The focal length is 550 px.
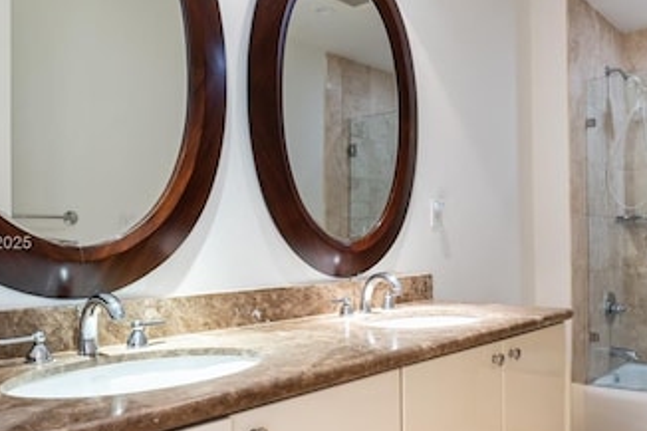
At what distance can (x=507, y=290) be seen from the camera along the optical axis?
264 cm

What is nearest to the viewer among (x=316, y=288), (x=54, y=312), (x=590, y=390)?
(x=54, y=312)

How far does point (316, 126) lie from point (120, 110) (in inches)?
24.3

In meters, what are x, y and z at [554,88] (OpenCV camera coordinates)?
(1.26, -0.68, 2.81)

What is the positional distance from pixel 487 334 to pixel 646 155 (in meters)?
2.40

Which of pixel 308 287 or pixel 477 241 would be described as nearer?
pixel 308 287

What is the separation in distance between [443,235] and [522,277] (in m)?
0.78

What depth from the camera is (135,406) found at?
81 centimetres

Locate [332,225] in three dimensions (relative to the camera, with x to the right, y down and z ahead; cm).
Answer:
(5, 4, 184)

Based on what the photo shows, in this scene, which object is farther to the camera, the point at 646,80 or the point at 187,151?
the point at 646,80

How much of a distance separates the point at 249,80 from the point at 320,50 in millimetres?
351

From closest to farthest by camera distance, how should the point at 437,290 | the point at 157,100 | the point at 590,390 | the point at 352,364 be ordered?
1. the point at 352,364
2. the point at 157,100
3. the point at 437,290
4. the point at 590,390

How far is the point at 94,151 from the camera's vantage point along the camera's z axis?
4.54 feet

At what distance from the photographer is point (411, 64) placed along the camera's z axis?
7.12 ft

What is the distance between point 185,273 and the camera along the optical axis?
1.47m

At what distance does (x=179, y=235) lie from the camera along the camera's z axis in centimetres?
145

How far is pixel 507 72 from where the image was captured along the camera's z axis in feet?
8.94

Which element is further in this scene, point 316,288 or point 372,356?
point 316,288

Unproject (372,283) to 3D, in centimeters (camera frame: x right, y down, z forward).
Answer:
(18, 23, 182)

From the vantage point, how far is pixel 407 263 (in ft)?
6.93

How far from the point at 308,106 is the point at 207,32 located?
0.39 meters

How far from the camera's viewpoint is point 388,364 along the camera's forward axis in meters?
1.13

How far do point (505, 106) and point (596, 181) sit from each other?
807 mm
